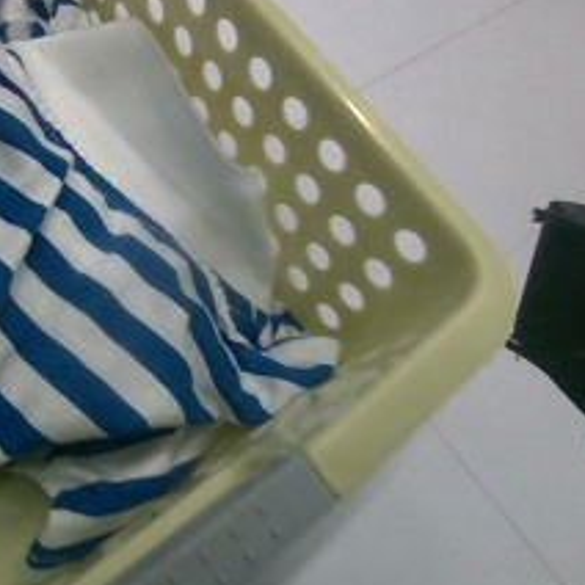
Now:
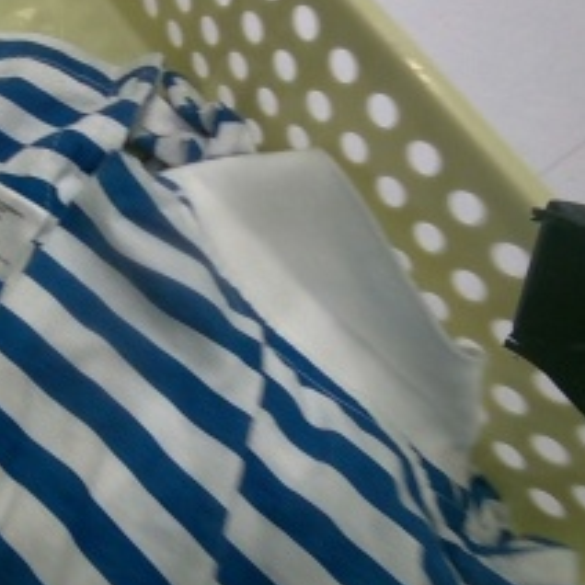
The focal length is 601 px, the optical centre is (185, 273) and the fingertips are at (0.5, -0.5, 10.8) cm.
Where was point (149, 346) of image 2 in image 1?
out of view
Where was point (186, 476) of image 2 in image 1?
out of view
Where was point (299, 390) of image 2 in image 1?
[105, 210]
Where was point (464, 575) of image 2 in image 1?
[242, 362]
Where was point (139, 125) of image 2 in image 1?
out of view
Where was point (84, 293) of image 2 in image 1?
out of view
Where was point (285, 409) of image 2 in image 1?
[86, 216]
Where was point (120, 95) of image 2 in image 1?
out of view
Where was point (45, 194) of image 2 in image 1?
out of view
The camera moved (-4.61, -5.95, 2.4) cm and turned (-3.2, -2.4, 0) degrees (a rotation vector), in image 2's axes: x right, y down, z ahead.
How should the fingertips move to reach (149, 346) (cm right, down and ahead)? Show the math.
Match in image 1: out of view, so can't triangulate
Estimated depth ≈ 14.6 cm
Right of the camera = (x - centre x) * depth / focal length = (149 - 185) * 14.6 / 601 = -0.9 cm
Down from the camera = (y - centre y) * depth / focal length = (346 - 273) * 14.6 / 601 = 1.8 cm
From the fingertips = (right, down, depth) - fingertips = (-0.9, 1.8, 14.6) - (0.5, -0.5, 10.8) = (-1.4, 2.3, 3.8) cm
Would the fingertips close on that exact spot? no
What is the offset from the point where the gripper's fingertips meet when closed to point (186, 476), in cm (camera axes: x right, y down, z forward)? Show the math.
Match in image 1: out of view, so can't triangulate
Estimated depth ≈ 13.2 cm
Right of the camera = (x - centre x) * depth / focal length = (186 - 185) * 13.2 / 601 = 0.0 cm
Down from the camera = (y - centre y) * depth / focal length = (476 - 273) * 13.2 / 601 = 4.5 cm
From the fingertips = (right, down, depth) - fingertips = (0.0, 4.5, 13.2) - (0.5, -0.5, 10.8) = (-0.5, 5.0, 2.4) cm
Would the fingertips close on that exact spot? no
